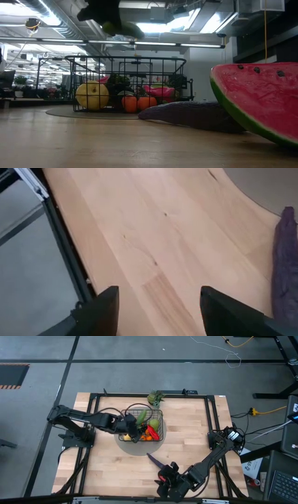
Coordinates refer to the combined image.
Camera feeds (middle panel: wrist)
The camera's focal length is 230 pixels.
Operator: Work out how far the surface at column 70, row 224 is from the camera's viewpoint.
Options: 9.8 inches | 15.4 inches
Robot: 15.4 inches
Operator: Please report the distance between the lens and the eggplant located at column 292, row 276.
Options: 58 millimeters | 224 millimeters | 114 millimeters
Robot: 224 millimeters
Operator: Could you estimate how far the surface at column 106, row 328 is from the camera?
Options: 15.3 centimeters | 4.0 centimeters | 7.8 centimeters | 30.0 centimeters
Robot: 7.8 centimeters
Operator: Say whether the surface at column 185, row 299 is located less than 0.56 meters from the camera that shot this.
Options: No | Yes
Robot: Yes
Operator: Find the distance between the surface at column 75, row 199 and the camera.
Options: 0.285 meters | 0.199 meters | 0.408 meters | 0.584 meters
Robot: 0.408 meters
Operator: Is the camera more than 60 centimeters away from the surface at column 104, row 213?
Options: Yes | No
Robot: No
